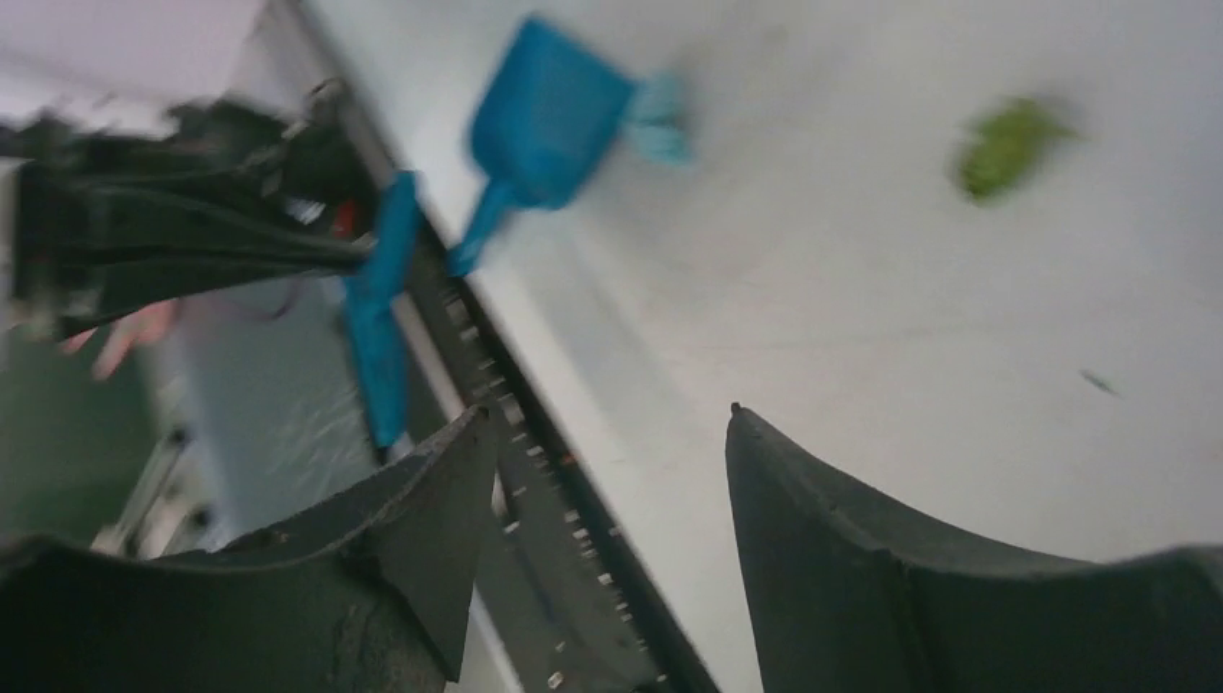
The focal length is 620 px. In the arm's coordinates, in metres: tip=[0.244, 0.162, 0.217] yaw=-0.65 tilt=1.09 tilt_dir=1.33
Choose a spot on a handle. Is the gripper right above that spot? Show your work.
Handle: at (495, 205)
Spot straight below the gripper: (861, 400)
Offset right in the image ~ -0.249 m
Offset up in the image ~ 0.137 m
Image right, in the arm's axes = (cos(yaw), sin(yaw)) = (cos(-0.65), sin(-0.65)) = (0.796, -0.605)
Image up, in the arm's axes = (-sin(yaw), cos(yaw)) = (0.605, 0.796)
Move = offset right * image right + offset up * image up = -0.249 * (0.796, -0.605) + 0.137 * (0.605, 0.796) = (-0.115, 0.260) m
New position = tip + move = (0.244, 0.162) + (-0.115, 0.260) = (0.129, 0.422) m
Length of the move = sqrt((-0.115)**2 + 0.260**2) = 0.284 m
Lined up (within 0.02 m)? 0.284 >= 0.02, so no
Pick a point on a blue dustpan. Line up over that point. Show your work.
Blue dustpan: at (545, 123)
Spot straight below the gripper: (861, 400)
Offset right in the image ~ -0.214 m
Offset up in the image ~ 0.195 m
Image right, in the arm's axes = (cos(yaw), sin(yaw)) = (cos(-0.65), sin(-0.65)) = (0.796, -0.605)
Image up, in the arm's axes = (-sin(yaw), cos(yaw)) = (0.605, 0.796)
Move = offset right * image right + offset up * image up = -0.214 * (0.796, -0.605) + 0.195 * (0.605, 0.796) = (-0.052, 0.285) m
New position = tip + move = (0.244, 0.162) + (-0.052, 0.285) = (0.192, 0.447) m
Length of the move = sqrt((-0.052)**2 + 0.285**2) = 0.290 m
Lined up to begin with (within 0.02 m)? 0.290 >= 0.02, so no
